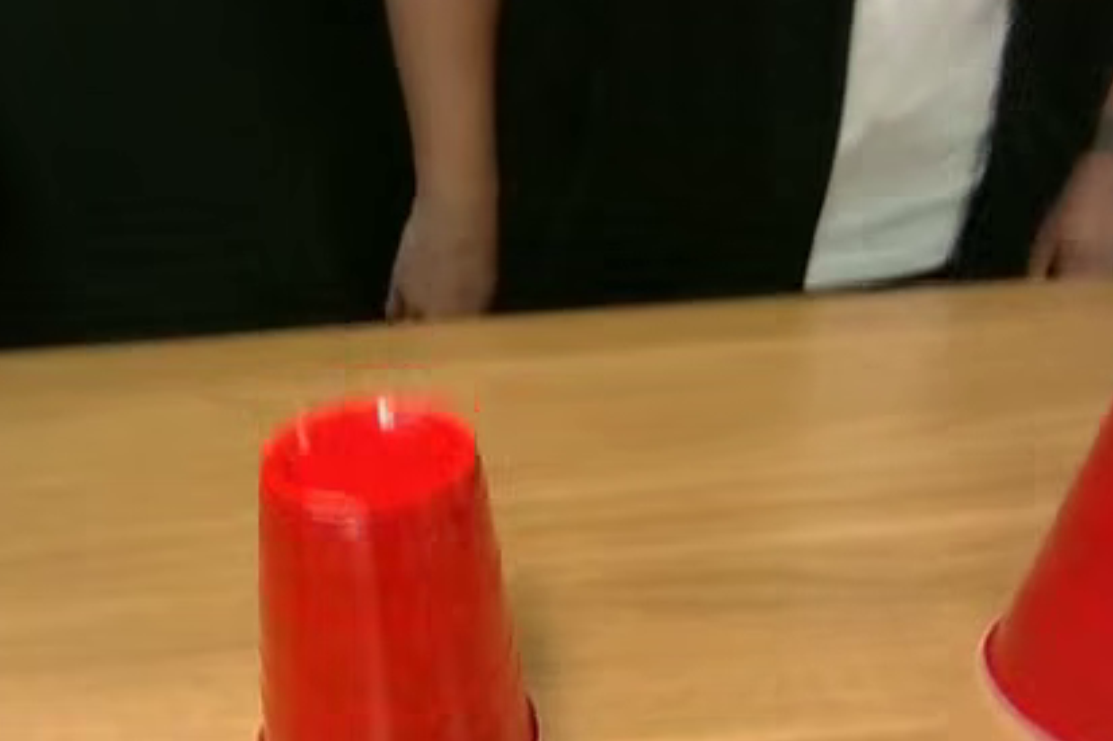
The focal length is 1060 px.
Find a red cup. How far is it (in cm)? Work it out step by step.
Pixel: (397, 715)
Edge pixels: (262, 621), (507, 621)
Size in pixels = 507 - 262 = 245 px
True size: about 7.3 cm
Depth = focal length * true size / size in pixels = 1060 * 7.3 / 245 = 31.6 cm
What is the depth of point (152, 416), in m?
0.564
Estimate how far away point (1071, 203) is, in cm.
69.6
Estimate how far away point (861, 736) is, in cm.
35.2
